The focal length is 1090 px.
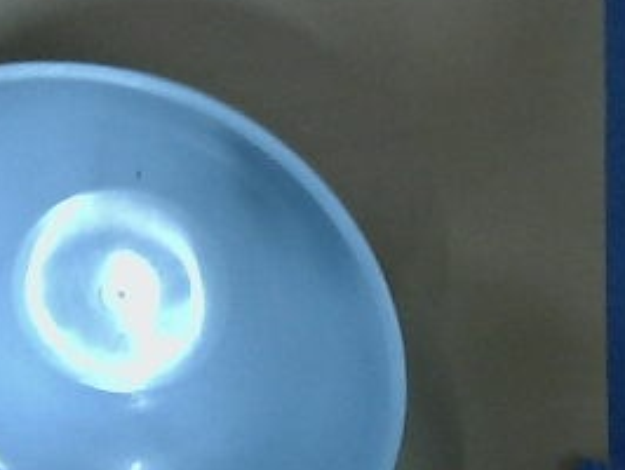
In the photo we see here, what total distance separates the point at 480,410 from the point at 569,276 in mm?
43

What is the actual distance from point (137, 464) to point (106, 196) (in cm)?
7.0

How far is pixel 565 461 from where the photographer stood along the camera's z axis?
0.950 feet

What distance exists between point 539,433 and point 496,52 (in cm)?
10.2

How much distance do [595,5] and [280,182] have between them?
8.4cm

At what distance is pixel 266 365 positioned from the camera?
266 mm

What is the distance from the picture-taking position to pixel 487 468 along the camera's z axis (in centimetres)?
29.1

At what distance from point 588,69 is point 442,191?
0.149 feet

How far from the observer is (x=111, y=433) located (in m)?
0.282

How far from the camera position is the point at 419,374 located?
284mm

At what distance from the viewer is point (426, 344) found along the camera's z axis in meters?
0.281

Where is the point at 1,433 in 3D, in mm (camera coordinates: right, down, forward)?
(-76, 49, 276)

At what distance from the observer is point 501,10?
24.9 centimetres

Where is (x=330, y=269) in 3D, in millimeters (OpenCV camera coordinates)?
(4, 7, 242)

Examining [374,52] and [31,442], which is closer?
[374,52]

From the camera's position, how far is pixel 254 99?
259 mm

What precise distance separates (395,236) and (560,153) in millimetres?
45

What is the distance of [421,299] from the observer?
0.905 feet

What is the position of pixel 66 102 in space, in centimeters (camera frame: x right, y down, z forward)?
(-5.3, -2.9, 23.6)

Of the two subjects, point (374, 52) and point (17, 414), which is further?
point (17, 414)
